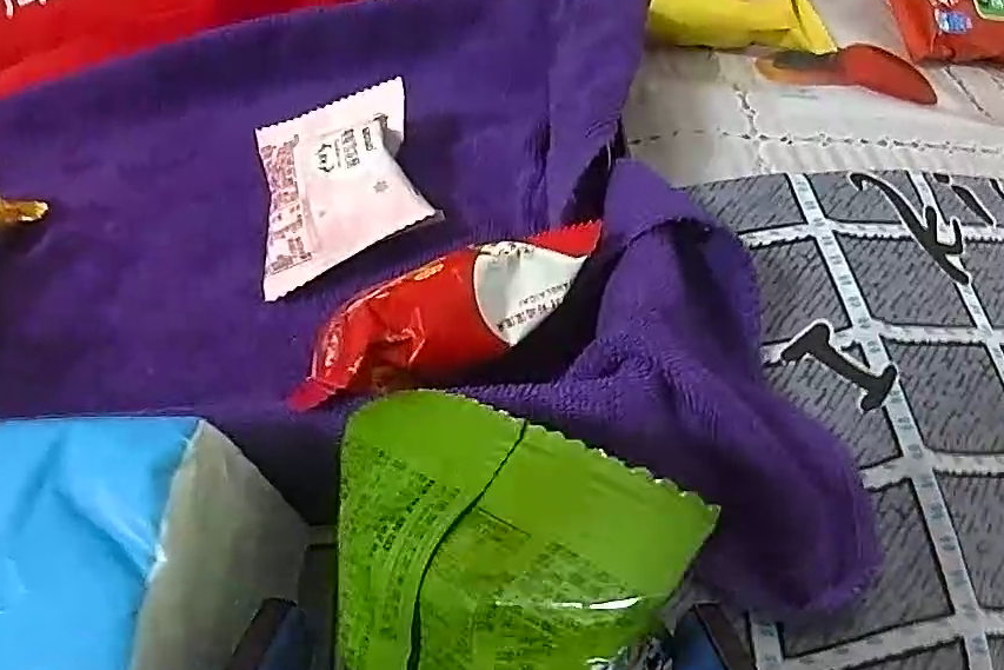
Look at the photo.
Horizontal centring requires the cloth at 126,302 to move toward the right.
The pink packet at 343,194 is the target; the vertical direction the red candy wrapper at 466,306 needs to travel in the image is up.
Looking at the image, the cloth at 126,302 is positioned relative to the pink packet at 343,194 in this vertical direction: down.
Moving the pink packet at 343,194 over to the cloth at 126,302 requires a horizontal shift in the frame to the left.
